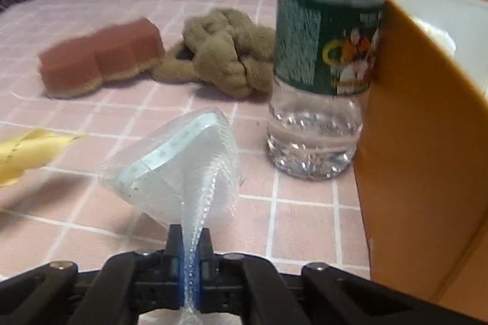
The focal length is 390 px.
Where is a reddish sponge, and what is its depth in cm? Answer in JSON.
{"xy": [77, 65], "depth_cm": 33.2}
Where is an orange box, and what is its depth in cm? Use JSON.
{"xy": [482, 231], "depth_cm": 8.8}
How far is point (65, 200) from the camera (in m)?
0.236
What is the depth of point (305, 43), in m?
0.195
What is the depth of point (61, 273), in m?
0.083
